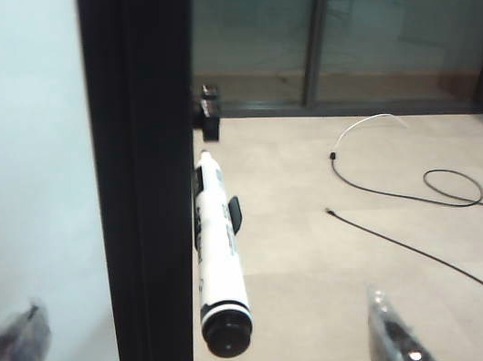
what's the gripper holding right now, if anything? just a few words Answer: nothing, it looks empty
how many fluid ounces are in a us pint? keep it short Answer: 16 fluid ounces
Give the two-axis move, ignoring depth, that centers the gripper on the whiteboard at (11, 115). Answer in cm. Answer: To center the whiteboard at (11, 115) on the tool axis, the gripper moves 7.3cm left and 1.6cm up.
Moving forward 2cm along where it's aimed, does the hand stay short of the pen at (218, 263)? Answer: Yes.
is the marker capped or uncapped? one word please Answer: capped
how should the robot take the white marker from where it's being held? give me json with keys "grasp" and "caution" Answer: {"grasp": "close the fingers gently around the middle of the barrel", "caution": "don't pull on the cap or bump the black frame beside it"}
